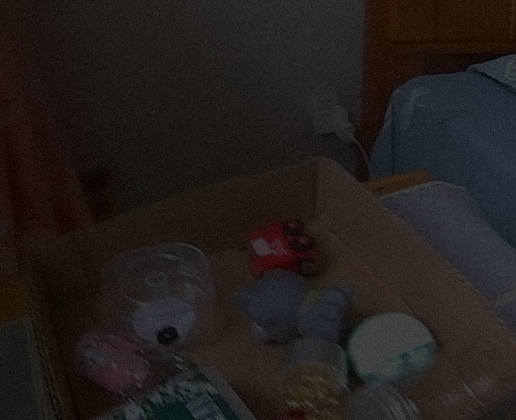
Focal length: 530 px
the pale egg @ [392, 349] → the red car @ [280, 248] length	11.5 centimeters
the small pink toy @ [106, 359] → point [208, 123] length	89.8 centimeters
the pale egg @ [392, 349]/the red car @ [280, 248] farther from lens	the red car
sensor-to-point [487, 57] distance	109.1 centimeters
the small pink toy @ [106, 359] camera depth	29.8 centimeters
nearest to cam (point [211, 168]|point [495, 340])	point [495, 340]
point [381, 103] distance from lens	110.0 centimeters
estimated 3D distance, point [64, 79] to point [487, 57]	91.0 centimeters
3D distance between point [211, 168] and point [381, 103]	41.6 centimeters
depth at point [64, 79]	96.1 centimeters
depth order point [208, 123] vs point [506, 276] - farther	point [208, 123]
